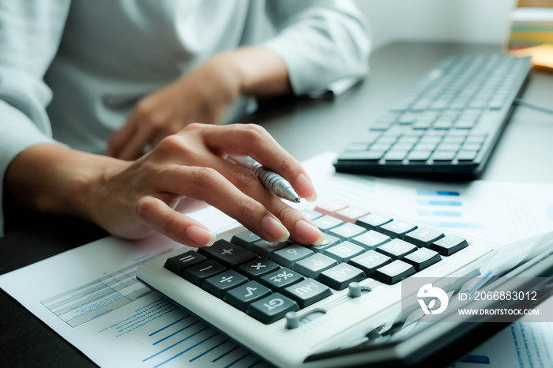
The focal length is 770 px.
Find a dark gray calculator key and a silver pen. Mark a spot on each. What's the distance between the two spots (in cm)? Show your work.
Dark gray calculator key: pixel (227, 253), depth ≈ 42.2 cm
Silver pen: pixel (267, 178), depth ≈ 46.8 cm
Gap in the image plane ≈ 4.7 cm
Depth gap = 46.8 - 42.2 = 4.6 cm
Distance = sqrt(gap in the image plane^2 + depth gap^2) = sqrt(4.7^2 + 4.6^2) = 6.6 cm
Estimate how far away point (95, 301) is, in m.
0.418
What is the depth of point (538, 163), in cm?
55.8
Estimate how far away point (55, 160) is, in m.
0.542
